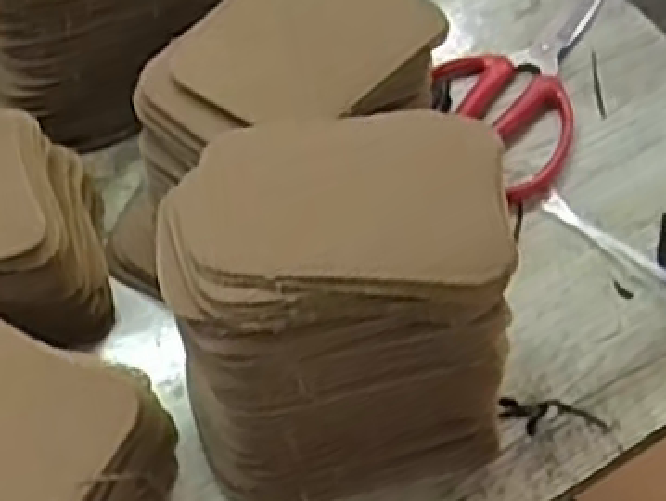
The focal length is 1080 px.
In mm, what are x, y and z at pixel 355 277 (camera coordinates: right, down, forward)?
(8, 10, 384)

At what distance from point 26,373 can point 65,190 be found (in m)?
0.11

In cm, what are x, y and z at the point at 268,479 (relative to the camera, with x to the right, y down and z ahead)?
(-2.7, 9.4, 43.9)

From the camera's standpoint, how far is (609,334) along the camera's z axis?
51.5 cm

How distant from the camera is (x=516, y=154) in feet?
1.92

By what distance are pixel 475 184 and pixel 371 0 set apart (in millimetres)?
144

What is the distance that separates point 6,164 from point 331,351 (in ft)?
0.60

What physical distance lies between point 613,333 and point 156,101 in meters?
0.24

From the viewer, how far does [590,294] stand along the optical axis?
52.8 centimetres

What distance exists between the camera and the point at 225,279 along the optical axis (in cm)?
38.7

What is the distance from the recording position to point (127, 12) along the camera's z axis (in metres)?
0.55

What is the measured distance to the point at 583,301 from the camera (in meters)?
0.52

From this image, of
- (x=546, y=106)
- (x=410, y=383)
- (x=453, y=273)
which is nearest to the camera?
(x=453, y=273)

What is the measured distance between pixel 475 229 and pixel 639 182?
22.6 cm

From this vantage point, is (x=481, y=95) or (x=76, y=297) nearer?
(x=76, y=297)

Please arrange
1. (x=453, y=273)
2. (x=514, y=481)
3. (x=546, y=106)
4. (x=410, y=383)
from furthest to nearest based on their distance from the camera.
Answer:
(x=546, y=106)
(x=514, y=481)
(x=410, y=383)
(x=453, y=273)

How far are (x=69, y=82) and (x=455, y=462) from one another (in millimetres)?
276

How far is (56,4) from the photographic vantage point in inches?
20.98

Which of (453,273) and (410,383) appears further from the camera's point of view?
(410,383)

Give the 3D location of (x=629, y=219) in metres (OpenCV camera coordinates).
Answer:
(0.154, -0.016, 0.561)

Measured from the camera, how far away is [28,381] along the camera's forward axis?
1.418 feet

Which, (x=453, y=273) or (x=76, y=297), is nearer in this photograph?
(x=453, y=273)

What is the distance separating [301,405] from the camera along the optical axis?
416 mm
